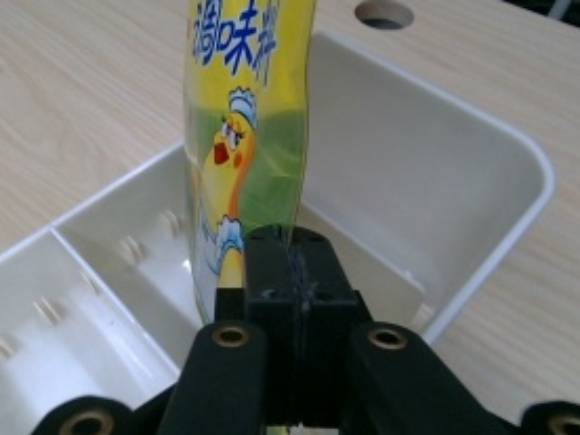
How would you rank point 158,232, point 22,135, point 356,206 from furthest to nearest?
point 22,135 > point 356,206 > point 158,232

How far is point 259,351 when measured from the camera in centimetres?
6.6

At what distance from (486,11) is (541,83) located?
9.5cm

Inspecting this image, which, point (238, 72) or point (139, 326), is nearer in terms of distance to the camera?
point (238, 72)

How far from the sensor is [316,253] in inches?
3.89

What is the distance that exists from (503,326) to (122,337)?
0.185m

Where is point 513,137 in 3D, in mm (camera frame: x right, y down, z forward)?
(82, -30, 181)

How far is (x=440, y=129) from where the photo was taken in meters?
0.200

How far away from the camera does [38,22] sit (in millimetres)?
367

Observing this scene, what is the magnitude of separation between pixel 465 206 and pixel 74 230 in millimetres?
173

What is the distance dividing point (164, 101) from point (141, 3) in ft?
0.445

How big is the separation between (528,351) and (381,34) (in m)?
0.262

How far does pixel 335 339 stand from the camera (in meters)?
0.080

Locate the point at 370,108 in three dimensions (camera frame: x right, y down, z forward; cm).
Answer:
(3.6, -5.0, 21.7)

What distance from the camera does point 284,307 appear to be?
0.079 m

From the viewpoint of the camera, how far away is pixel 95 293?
21.6cm

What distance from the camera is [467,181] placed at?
8.01 inches

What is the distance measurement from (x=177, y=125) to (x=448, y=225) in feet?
0.595

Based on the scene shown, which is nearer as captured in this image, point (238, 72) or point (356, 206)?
point (238, 72)

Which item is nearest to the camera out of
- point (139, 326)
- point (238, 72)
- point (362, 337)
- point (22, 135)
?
point (362, 337)

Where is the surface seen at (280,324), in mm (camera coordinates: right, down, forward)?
(-2, 19, 79)

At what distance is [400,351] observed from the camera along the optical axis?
7.0 centimetres

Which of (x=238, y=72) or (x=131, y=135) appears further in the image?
(x=131, y=135)
